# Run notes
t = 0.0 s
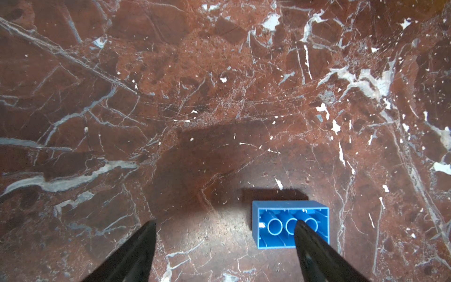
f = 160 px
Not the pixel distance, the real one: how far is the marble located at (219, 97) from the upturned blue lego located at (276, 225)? About 0.12 m.
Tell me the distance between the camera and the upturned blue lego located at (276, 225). About 0.14 m.
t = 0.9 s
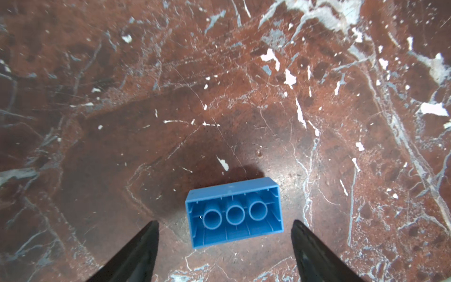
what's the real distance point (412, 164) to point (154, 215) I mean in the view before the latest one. About 0.28 m.
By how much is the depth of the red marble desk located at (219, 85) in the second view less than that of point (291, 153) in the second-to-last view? 0.04 m.
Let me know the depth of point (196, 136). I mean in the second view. About 0.12 m.
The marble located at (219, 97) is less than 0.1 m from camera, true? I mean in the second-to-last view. No.
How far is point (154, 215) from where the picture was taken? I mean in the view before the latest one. About 0.15 m.
